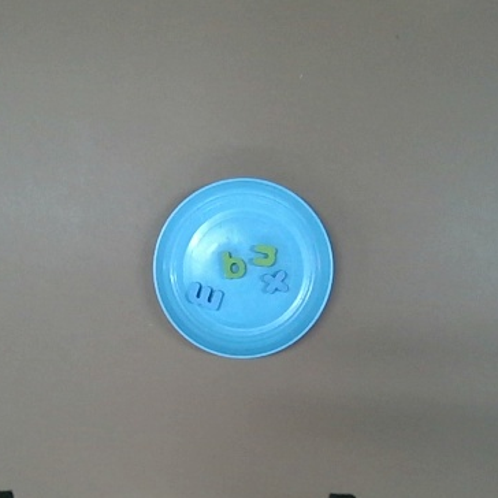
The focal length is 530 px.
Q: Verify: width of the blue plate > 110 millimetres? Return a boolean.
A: true
